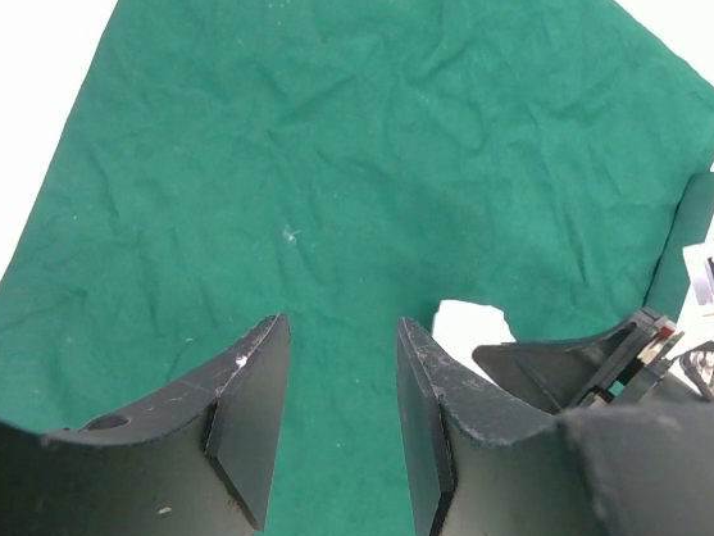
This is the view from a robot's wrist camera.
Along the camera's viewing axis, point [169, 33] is 32.7 centimeters out.
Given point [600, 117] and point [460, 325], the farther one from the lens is point [600, 117].
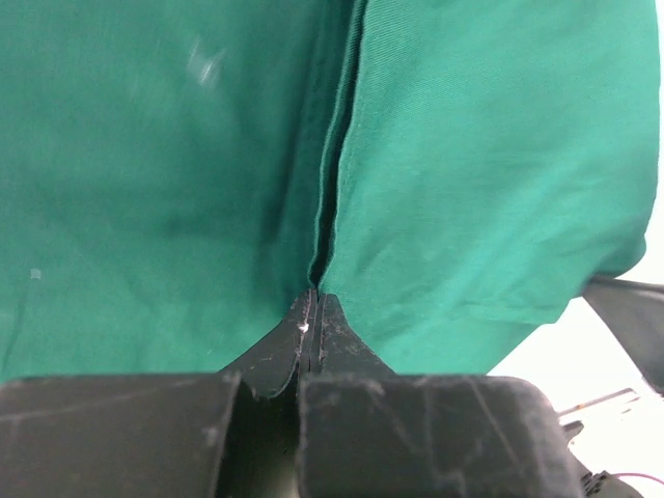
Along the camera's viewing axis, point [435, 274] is 21.5 centimeters out.
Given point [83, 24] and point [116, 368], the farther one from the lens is point [116, 368].
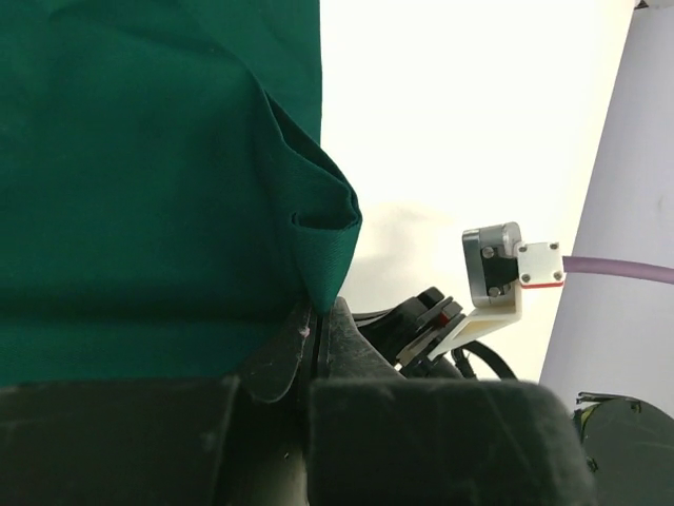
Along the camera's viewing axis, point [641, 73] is 54.7 centimeters out.
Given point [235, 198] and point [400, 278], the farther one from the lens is point [400, 278].
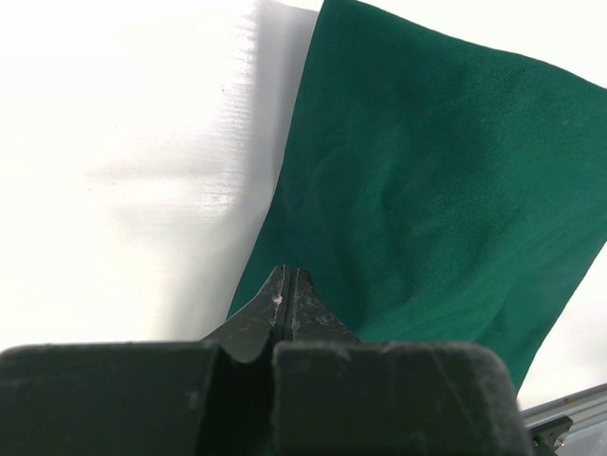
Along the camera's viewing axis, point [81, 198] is 16.9 centimeters out.
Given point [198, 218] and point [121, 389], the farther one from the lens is point [198, 218].
